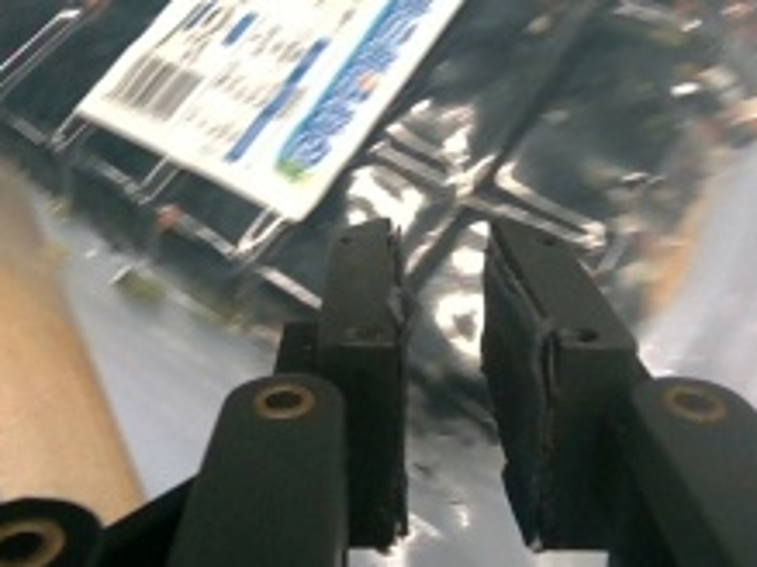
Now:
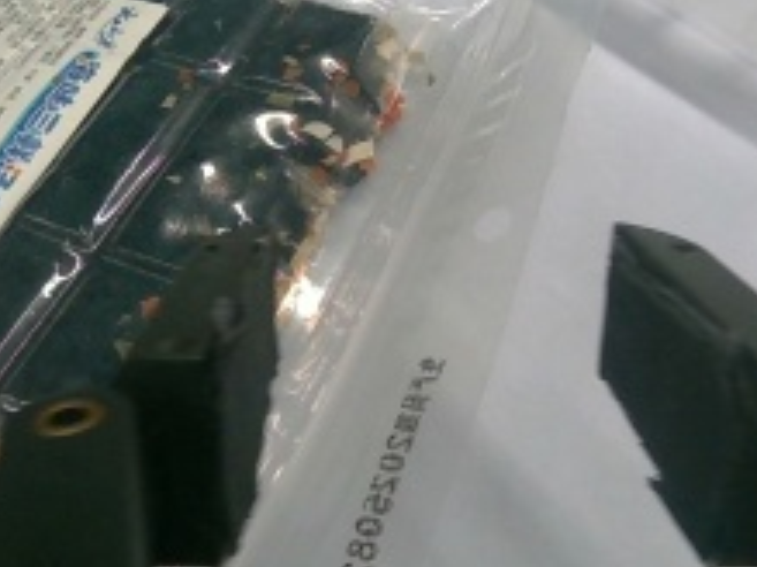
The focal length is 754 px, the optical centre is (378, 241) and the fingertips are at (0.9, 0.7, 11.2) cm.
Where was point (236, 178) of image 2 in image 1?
[625, 124]
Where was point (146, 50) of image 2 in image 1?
out of view
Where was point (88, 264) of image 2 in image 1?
[459, 200]
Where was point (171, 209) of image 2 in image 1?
[552, 151]
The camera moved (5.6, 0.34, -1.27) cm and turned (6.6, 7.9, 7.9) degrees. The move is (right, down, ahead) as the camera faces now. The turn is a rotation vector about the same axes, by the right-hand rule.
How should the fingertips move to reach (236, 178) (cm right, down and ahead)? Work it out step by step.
Match in image 1: (625, 124)
Lens distortion: small
Without the rotation = (625, 124) rotated by (-6.6, -7.9, -7.9) degrees = (500, 190)
Shift in x = 500 - 236 = 264 px
Pixels from centre = 500 - 378 = 122 px
Depth = (focal length * move right - pixels from centre * move ahead) / shift = (754 * 5.6 - 122 * (-1.27)) / 264 = (4222.4 - (-154.94)) / 264 = 4377.34 / 264 = 16.6 cm
Right of the camera = (x - centre x) * depth / focal length = (236 - 378) * 16.6 / 754 = -3.1 cm
Down from the camera = (y - centre y) * depth / focal length = (178 - 241) * 16.6 / 754 = -1.4 cm
From the fingertips = (right, down, depth) - fingertips = (-3.1, -1.4, 16.6) - (0.9, 0.7, 11.2) = (-4.0, -2.1, 5.4) cm
Between the fingers? no
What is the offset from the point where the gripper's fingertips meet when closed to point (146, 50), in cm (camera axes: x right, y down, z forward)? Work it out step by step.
Match in image 1: out of view, so can't triangulate
Depth ~ 18.9 cm
Right of the camera = (x - centre x) * depth / focal length = (146 - 378) * 18.9 / 754 = -5.8 cm
Down from the camera = (y - centre y) * depth / focal length = (50 - 241) * 18.9 / 754 = -4.8 cm
From the fingertips = (right, down, depth) - fingertips = (-5.8, -4.8, 18.9) - (0.9, 0.7, 11.2) = (-6.7, -5.5, 7.7) cm
Between the fingers? no
